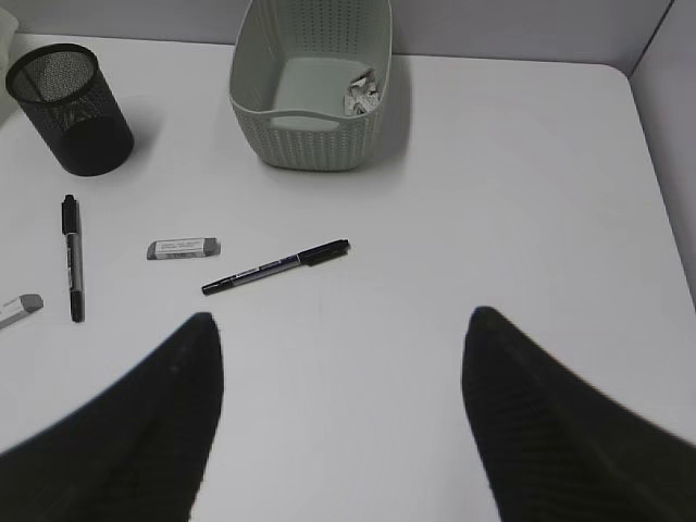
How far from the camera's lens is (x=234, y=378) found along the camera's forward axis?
434 mm

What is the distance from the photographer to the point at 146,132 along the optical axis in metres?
0.581

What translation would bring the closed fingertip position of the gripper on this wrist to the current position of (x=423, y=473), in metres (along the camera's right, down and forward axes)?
(0.055, 0.145, 0.274)

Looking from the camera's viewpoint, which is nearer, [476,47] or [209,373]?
[209,373]

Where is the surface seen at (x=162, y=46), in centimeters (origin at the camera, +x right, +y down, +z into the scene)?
(-22.9, -23.8, 65.6)

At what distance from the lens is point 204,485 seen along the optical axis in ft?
1.284

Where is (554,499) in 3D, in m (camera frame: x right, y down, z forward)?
(0.029, 0.037, 0.076)

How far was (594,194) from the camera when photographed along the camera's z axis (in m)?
0.535

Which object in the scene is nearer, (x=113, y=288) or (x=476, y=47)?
(x=113, y=288)

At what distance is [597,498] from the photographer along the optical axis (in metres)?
0.063

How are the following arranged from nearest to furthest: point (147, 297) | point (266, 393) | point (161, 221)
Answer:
point (266, 393)
point (147, 297)
point (161, 221)

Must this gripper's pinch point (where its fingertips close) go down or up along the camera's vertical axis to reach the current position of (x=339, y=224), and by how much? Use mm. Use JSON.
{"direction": "up", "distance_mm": 42}

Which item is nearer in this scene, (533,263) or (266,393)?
(266,393)

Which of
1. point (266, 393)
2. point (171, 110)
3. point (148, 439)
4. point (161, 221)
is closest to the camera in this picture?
point (148, 439)

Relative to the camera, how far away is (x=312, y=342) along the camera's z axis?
45.1cm

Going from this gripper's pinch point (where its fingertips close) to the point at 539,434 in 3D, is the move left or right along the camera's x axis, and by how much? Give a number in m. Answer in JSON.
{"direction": "right", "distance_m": 0.030}

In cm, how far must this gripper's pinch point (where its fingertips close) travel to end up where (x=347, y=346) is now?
33.4

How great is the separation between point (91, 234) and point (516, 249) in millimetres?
401

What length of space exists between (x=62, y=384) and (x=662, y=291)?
1.689ft

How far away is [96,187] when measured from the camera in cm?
54.1

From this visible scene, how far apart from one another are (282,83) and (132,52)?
19.2cm

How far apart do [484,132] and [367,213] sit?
0.169m

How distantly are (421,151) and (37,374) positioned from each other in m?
0.408

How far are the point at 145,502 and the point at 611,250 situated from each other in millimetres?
503

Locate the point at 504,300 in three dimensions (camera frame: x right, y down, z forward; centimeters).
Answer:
(13.6, 5.2, 47.2)

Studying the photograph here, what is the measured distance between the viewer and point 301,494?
38.8 cm

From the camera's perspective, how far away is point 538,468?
3.22 inches
